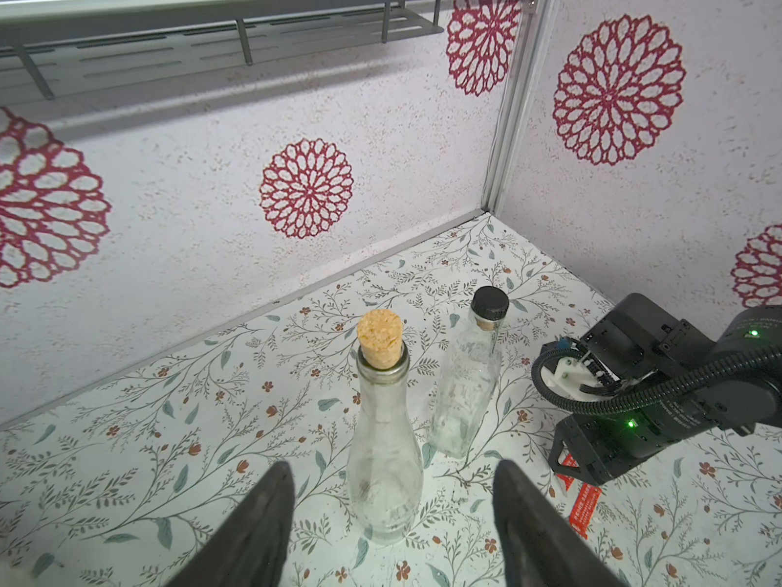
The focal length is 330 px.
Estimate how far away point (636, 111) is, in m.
0.53
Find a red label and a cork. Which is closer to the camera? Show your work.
Red label: at (582, 512), depth ≈ 39.5 cm
Cork: at (380, 325), depth ≈ 15.5 cm
Depths: 15.5 < 39.5
Closer to the camera: cork
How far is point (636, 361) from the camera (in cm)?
27.5
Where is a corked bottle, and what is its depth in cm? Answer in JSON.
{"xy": [383, 469], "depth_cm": 24.2}
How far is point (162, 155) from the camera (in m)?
0.42
